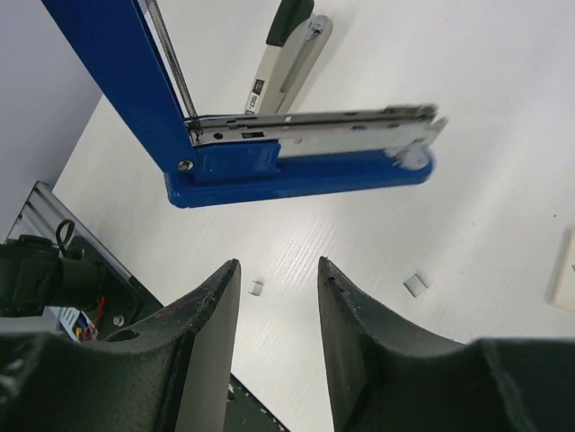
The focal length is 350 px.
Of pixel (368,117) and pixel (253,67), the more distant from the viewpoint is pixel (253,67).
Of pixel (332,209) and pixel (193,32), the one in front from the camera's view is pixel (332,209).
Judging by eye, pixel (561,31) is 28.3 centimetres from the camera.
The camera sees pixel (282,68) at a depth of 37.5 centimetres.
